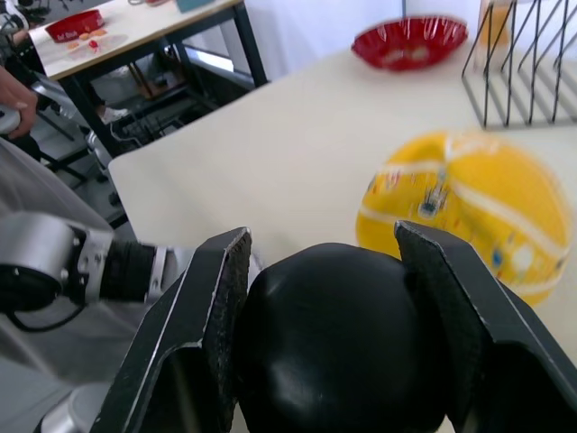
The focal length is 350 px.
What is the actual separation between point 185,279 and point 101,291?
0.304 meters

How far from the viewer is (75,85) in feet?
4.133

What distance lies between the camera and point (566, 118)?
1.628 feet

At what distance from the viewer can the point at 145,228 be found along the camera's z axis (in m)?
0.572

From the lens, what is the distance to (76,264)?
1.028 ft

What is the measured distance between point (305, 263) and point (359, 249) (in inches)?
0.56

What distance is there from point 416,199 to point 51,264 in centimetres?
32.9

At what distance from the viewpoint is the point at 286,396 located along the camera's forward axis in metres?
0.064

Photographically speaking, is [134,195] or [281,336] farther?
[134,195]

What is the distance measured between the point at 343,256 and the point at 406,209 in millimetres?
275

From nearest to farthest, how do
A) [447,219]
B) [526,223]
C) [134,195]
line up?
1. [526,223]
2. [447,219]
3. [134,195]

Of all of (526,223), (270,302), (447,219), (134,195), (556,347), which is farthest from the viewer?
(134,195)

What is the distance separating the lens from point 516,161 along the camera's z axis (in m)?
0.267

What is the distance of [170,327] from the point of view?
59 millimetres

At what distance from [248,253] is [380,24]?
88.4 cm

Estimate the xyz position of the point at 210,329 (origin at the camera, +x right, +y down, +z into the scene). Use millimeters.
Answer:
(-13, 20, 60)

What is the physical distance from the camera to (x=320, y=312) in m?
0.071

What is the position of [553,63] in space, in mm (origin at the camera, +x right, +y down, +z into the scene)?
(454, -257, 597)

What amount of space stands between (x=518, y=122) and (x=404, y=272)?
557 millimetres

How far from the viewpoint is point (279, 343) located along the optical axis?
0.069 metres

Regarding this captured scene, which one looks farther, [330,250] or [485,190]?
[485,190]

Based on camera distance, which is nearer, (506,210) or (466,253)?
(466,253)

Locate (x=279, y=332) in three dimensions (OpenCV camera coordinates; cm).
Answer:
(-0.2, 2.4, 7.0)
